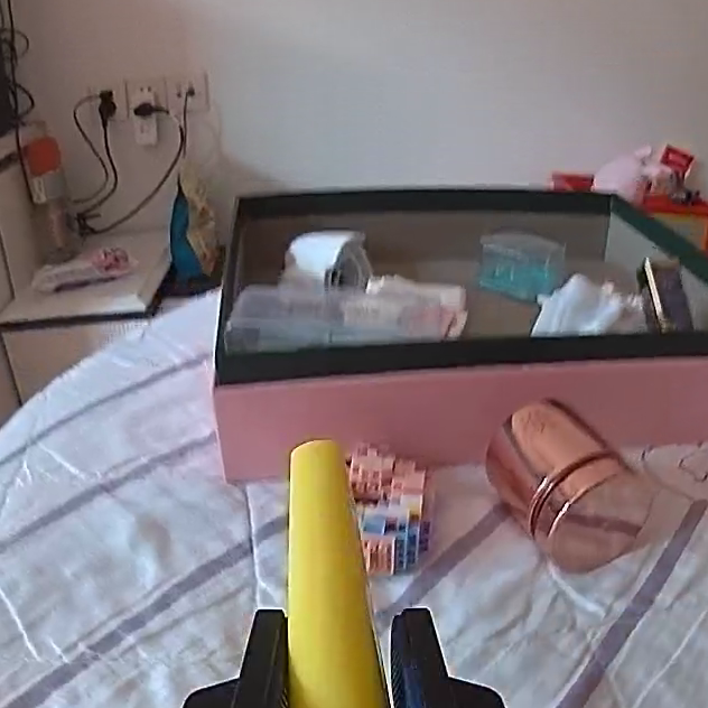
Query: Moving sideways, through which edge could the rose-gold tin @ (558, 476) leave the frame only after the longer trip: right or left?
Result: left
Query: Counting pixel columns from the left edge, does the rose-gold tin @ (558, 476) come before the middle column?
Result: no
